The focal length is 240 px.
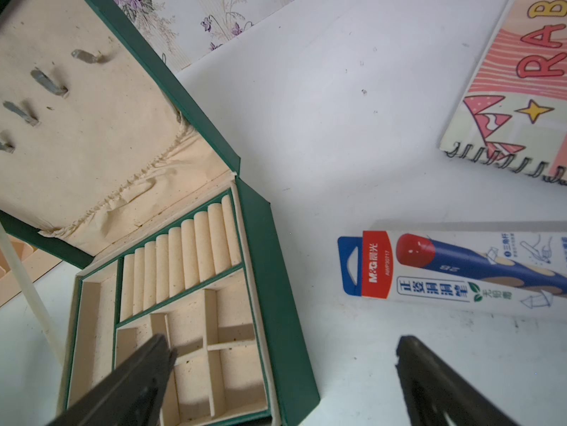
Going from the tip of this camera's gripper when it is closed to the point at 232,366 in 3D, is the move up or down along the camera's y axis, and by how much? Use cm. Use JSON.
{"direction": "down", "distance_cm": 5.0}

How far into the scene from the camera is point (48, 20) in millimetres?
149

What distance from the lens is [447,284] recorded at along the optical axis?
16.0 cm

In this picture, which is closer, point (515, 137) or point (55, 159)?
point (515, 137)

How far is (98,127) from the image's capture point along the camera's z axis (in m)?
0.194

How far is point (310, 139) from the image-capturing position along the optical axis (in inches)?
10.35

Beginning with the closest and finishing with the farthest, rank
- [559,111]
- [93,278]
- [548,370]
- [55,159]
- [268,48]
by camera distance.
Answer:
[548,370], [559,111], [55,159], [93,278], [268,48]

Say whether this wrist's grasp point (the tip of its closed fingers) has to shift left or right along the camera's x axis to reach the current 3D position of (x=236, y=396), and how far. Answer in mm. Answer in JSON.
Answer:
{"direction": "left", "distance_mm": 30}

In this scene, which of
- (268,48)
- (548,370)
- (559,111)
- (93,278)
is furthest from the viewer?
(268,48)

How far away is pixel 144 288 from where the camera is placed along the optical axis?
222 mm

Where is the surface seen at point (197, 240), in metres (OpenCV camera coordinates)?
(-0.076, 0.023, 0.211)

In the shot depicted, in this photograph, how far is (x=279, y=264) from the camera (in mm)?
216

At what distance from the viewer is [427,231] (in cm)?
17.5

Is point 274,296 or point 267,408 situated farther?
point 274,296

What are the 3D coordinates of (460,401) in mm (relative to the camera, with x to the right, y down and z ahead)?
(46, 46, 64)

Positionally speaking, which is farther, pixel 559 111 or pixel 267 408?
pixel 559 111

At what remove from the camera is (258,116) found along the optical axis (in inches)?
12.25

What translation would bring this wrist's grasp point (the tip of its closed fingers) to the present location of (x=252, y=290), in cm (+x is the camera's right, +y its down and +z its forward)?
(-2.0, 0.0, 7.0)

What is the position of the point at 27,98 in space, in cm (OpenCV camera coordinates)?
(-19.3, -8.0, 17.5)

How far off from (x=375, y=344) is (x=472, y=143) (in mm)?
159

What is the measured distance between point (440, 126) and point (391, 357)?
179 millimetres

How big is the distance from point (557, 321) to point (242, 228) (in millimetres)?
204

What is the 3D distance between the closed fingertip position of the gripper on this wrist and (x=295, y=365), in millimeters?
90

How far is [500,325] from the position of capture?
0.154 metres

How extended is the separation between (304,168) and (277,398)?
18.6 centimetres

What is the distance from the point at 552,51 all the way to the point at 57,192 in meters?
0.438

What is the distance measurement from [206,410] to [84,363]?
16.0cm
